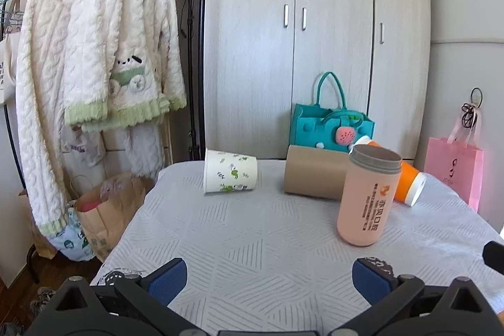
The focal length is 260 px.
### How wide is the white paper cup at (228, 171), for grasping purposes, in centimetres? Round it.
6 cm.

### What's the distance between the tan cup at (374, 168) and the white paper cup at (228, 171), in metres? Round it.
0.21 m.

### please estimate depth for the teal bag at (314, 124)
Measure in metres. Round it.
0.83 m.

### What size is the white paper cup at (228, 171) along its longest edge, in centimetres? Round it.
8 cm.

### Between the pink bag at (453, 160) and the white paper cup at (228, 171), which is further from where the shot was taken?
The pink bag.

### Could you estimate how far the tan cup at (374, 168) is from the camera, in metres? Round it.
0.25 m.

